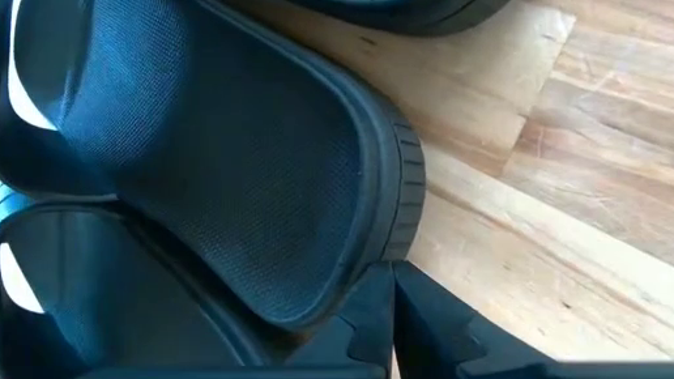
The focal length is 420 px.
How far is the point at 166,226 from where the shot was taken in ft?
0.561

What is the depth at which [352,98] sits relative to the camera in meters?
0.120

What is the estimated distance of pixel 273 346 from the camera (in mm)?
143

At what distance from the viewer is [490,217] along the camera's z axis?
0.117 m

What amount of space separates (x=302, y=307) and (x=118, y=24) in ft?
0.465

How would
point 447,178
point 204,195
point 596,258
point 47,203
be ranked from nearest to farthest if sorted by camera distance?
point 596,258
point 447,178
point 204,195
point 47,203

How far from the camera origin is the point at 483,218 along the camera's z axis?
0.118 meters

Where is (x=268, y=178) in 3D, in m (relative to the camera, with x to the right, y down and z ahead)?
(-0.022, -0.003, 0.137)

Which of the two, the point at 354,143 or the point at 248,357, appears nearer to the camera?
the point at 354,143

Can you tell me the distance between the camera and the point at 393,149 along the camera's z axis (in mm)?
118

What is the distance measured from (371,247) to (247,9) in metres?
0.108

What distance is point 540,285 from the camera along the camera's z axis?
110 millimetres

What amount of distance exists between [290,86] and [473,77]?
0.054 m

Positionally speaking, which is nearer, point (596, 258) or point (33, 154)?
point (596, 258)

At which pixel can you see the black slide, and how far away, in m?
[229,192], 0.148 m

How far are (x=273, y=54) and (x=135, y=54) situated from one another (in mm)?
75

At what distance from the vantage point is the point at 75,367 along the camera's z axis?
20.3 cm

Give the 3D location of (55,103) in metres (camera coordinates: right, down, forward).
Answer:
(-0.138, -0.042, 0.213)
